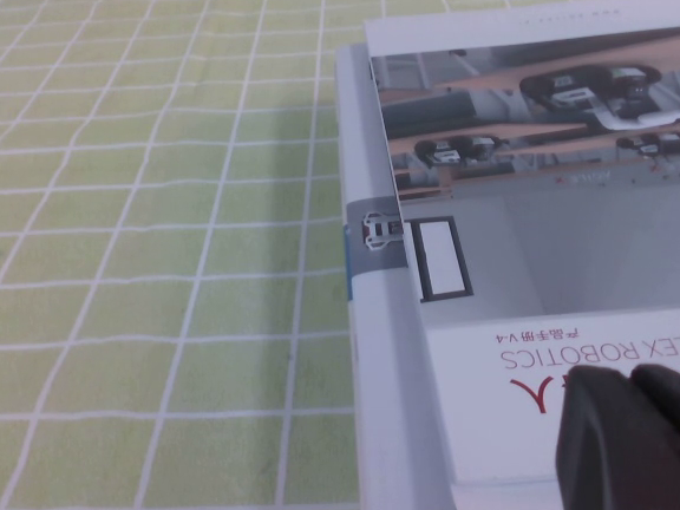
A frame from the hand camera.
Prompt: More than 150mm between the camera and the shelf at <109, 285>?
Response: Not in frame.

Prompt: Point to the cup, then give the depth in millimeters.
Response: Not in this picture.

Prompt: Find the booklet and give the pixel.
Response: <538, 223>

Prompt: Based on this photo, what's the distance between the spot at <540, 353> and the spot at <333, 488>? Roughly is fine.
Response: ~89mm.

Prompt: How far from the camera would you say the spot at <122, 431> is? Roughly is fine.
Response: ~279mm.

